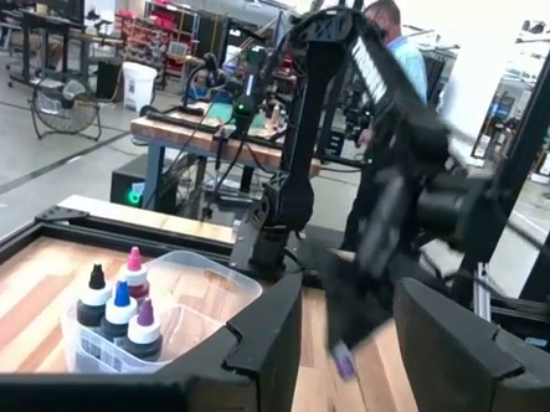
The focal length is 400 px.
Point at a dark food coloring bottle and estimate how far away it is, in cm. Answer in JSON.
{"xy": [144, 336], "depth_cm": 36.2}
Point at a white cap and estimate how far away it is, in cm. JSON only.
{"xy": [119, 315], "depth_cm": 38.1}
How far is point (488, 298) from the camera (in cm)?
71.1
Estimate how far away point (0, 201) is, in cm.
240.3
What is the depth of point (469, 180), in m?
0.39
